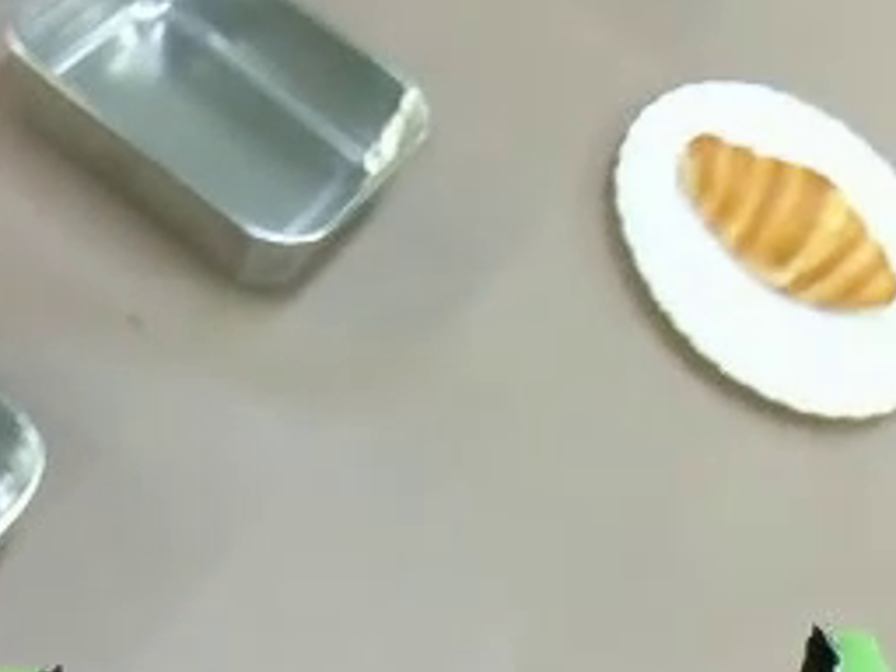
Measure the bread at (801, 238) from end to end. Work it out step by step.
Actual size ≈ 14.0 cm
Endpoints: (696, 133), (869, 306)
Size in the image = √((869 − 696)² + (306 − 133)²) = 245 px
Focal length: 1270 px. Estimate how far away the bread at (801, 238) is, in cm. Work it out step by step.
Depth = focal length × actual size ÷ size in the image = 1270 × 14.0 ÷ 245 = 72.6 cm
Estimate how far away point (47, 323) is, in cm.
55.1
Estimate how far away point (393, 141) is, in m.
0.61
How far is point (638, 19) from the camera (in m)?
0.78
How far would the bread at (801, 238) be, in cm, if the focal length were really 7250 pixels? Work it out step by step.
Depth = focal length × actual size ÷ size in the image = 7250 × 14.0 ÷ 245 = 414.3 cm
